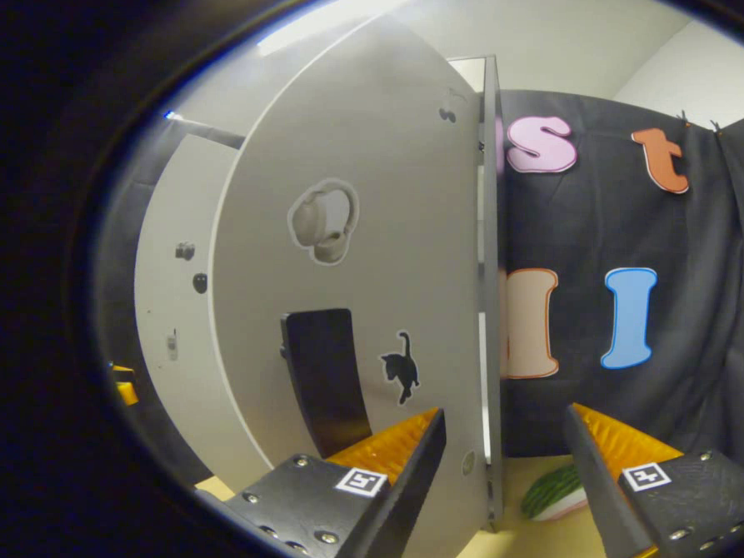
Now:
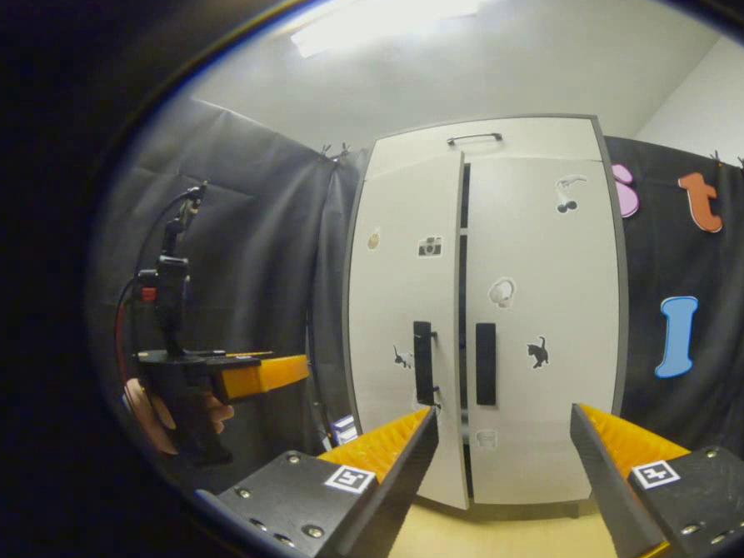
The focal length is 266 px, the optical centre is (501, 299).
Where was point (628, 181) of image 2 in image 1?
[564, 134]
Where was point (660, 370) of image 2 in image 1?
[607, 358]
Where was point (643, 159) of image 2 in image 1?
[588, 112]
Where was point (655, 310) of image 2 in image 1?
[597, 283]
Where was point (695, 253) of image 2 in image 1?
[652, 218]
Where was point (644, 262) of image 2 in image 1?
[583, 226]
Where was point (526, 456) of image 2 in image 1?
hidden
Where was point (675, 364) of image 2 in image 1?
[628, 351]
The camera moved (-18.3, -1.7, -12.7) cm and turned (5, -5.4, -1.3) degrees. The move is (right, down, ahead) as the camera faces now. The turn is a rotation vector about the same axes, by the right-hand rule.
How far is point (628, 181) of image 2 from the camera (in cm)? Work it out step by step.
Same point in image 1: (564, 134)
Lens distortion: too large to triangulate
Depth ≈ 76.8 cm
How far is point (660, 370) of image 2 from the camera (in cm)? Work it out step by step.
Same point in image 1: (607, 358)
Lens distortion: too large to triangulate
Depth ≈ 74.9 cm
